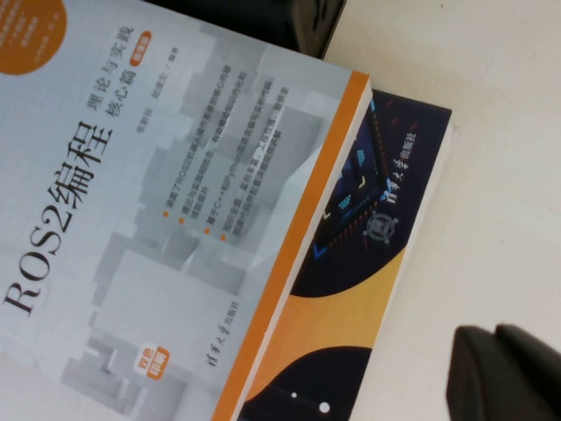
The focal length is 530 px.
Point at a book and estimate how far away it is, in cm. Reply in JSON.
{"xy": [176, 146], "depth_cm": 25.3}
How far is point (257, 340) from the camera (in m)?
0.237
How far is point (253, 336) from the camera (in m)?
0.237
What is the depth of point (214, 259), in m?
0.244
